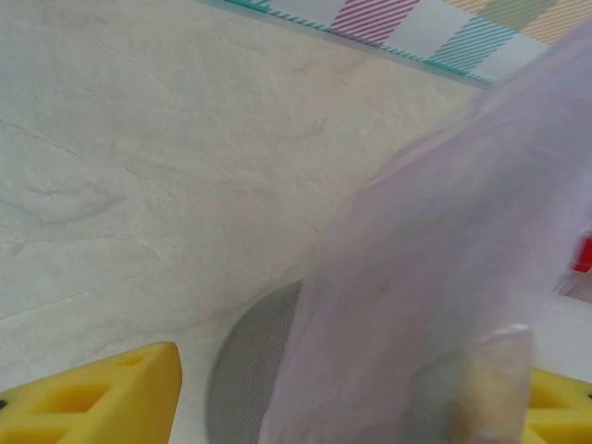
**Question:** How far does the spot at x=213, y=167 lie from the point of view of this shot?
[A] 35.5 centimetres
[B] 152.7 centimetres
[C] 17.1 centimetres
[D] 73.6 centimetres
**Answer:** A

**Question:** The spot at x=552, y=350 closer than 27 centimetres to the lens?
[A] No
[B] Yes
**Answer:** A

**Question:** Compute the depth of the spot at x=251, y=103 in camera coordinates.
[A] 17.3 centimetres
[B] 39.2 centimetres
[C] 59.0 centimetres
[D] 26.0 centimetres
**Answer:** B

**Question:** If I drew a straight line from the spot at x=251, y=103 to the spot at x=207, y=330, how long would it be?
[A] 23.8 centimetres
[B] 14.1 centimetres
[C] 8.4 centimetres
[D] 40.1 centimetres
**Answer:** A

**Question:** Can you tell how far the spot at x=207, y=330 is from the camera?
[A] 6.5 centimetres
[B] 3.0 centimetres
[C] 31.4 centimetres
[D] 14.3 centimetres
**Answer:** C

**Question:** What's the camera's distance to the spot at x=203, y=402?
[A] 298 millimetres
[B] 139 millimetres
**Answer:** A

